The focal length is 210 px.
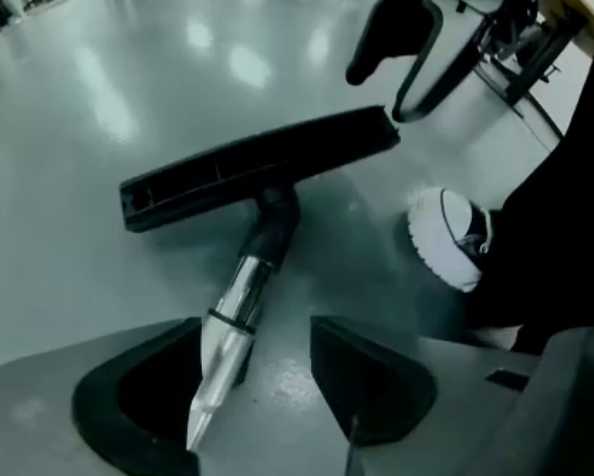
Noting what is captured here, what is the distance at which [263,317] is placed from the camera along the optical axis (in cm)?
54.6

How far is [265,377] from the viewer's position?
0.51 metres

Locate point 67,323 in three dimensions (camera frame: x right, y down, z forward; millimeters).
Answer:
(-688, 293, 421)

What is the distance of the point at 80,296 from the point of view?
17.84 inches

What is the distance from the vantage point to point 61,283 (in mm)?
447

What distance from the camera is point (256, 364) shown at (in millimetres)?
513

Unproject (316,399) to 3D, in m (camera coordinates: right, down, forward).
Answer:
(0.064, 0.430, 0.514)

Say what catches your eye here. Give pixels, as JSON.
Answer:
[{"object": "wand", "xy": [225, 341]}, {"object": "nozzle", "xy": [253, 164]}]

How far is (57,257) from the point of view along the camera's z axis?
17.91 inches

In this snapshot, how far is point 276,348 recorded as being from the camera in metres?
0.53

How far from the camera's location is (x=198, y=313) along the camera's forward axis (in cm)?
51.0
